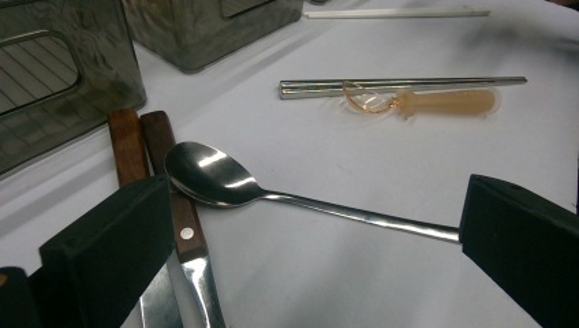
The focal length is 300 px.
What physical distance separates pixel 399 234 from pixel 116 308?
0.138 metres

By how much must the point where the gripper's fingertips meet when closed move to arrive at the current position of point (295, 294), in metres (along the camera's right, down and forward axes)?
(-0.007, 0.052, 0.021)

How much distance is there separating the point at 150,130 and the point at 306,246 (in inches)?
4.35

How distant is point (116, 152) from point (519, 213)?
17.2 cm

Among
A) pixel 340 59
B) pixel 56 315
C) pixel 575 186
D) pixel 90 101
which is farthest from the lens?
pixel 340 59

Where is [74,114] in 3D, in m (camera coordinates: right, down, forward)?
(-0.119, -0.028, 0.163)

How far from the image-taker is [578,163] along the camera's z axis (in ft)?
0.704

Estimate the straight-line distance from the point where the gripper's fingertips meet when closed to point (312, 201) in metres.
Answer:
0.054

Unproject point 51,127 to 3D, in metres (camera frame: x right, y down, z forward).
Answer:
(-0.127, -0.019, 0.157)

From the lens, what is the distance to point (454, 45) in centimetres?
30.8

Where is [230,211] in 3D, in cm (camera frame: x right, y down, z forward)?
(-3.2, 2.5, 15.7)

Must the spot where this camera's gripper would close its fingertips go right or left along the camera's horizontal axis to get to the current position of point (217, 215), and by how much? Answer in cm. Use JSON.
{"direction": "left", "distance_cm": 4.7}

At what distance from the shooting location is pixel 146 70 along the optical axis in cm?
22.2

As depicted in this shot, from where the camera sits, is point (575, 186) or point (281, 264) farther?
point (575, 186)

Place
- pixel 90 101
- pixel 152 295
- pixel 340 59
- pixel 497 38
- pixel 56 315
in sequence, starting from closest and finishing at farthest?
1. pixel 56 315
2. pixel 152 295
3. pixel 90 101
4. pixel 340 59
5. pixel 497 38

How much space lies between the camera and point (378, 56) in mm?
275

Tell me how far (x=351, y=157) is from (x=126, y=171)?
130mm

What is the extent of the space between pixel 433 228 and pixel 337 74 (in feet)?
0.477

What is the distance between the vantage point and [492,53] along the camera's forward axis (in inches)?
12.11

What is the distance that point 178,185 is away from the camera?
146mm

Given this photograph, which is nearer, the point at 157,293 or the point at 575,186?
the point at 157,293

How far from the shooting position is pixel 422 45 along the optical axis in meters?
0.300

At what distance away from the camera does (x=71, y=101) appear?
0.518ft

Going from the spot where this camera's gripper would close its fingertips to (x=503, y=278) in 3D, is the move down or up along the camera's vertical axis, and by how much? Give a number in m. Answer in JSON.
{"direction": "down", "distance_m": 0.021}

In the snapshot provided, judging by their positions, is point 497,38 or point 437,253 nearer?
point 437,253

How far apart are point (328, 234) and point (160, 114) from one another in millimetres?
123

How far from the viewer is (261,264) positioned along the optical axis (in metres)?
0.142
